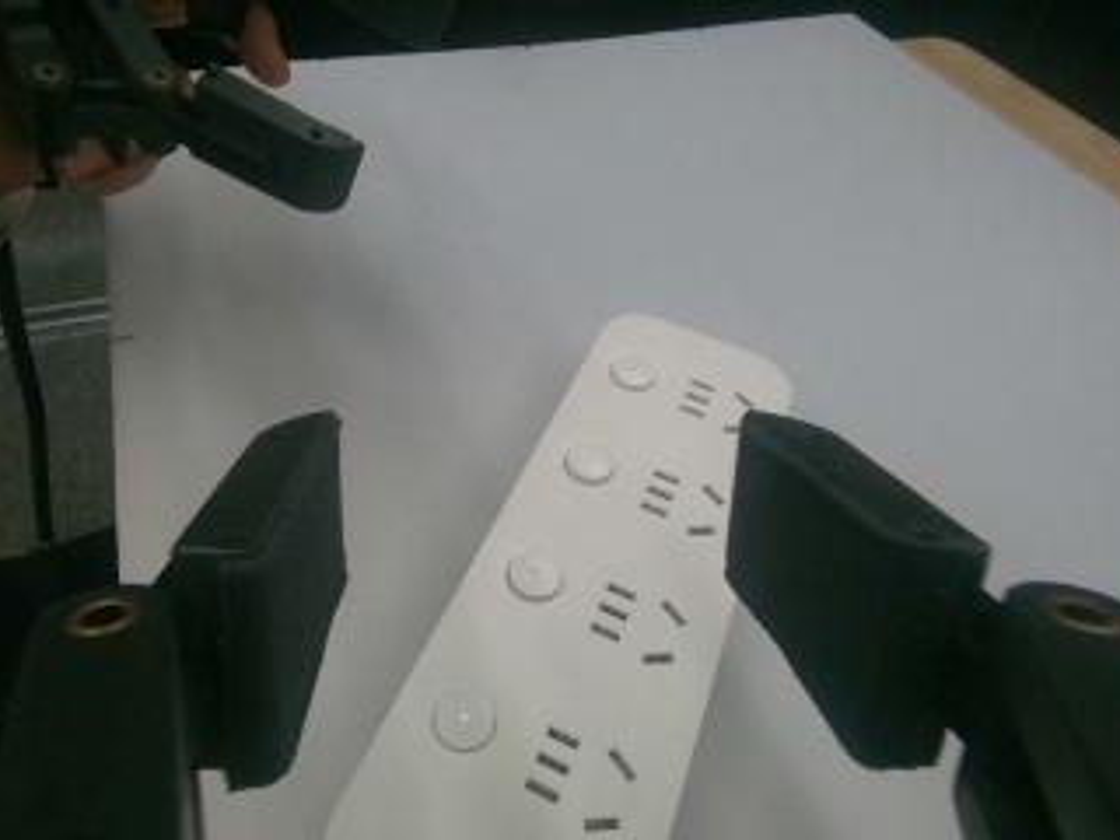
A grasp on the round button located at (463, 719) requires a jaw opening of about 1.5 centimetres.
